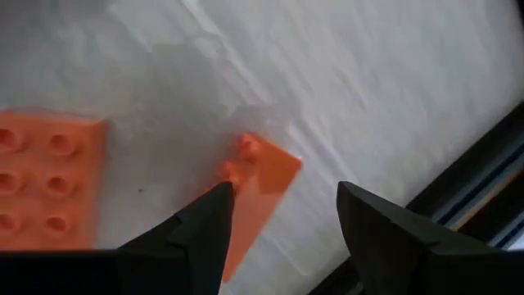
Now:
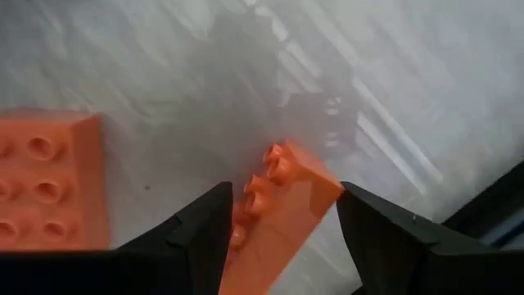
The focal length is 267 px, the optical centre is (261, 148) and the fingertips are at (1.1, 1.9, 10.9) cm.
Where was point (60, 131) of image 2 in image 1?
[81, 131]
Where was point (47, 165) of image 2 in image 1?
[62, 162]
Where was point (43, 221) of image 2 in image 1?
[47, 215]
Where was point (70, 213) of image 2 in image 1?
[75, 209]
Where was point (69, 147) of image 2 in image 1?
[86, 145]
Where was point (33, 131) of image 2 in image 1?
[56, 129]
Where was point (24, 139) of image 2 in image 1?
[47, 136]
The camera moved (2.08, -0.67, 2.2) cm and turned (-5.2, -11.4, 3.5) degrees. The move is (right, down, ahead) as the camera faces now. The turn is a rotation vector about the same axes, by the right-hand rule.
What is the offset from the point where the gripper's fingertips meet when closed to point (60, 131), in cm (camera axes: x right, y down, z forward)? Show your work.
Same point in image 1: (81, 131)
Lens distortion: small
With the camera's turn undone = (81, 131) rotated by (5.2, 11.4, -3.5) degrees = (148, 118)
Shift in x = 148 - 60 = 88 px
Pixels from centre = 148 - 261 = -113 px
Depth = (focal length * move right - pixels from centre * move ahead) / shift = (267 * 2.08 - (-113) * 2.2) / 88 = (555.36 - (-248.6)) / 88 = 803.96 / 88 = 9.1 cm
Right of the camera = (x - centre x) * depth / focal length = (60 - 261) * 9.1 / 267 = -6.9 cm
Down from the camera = (y - centre y) * depth / focal length = (131 - 148) * 9.1 / 267 = -0.6 cm
Offset = (right, down, depth) - fingertips = (-6.9, -0.6, 9.1) - (1.1, 1.9, 10.9) = (-8.0, -2.5, -1.8) cm
Between the fingers? no
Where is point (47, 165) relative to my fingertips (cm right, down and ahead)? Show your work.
Same point in image 1: (62, 162)
Lens distortion: small
With the camera's turn undone = (62, 162) rotated by (5.2, 11.4, -3.5) degrees = (135, 147)
Shift in x = 135 - 47 = 88 px
Pixels from centre = 135 - 261 = -126 px
Depth = (focal length * move right - pixels from centre * move ahead) / shift = (267 * 2.08 - (-126) * 2.2) / 88 = (555.36 - (-277.2)) / 88 = 832.56 / 88 = 9.5 cm
Right of the camera = (x - centre x) * depth / focal length = (47 - 261) * 9.5 / 267 = -7.6 cm
Down from the camera = (y - centre y) * depth / focal length = (165 - 148) * 9.5 / 267 = 0.6 cm
Offset = (right, down, depth) - fingertips = (-7.6, 0.6, 9.5) - (1.1, 1.9, 10.9) = (-8.7, -1.3, -1.4) cm
Between the fingers? no
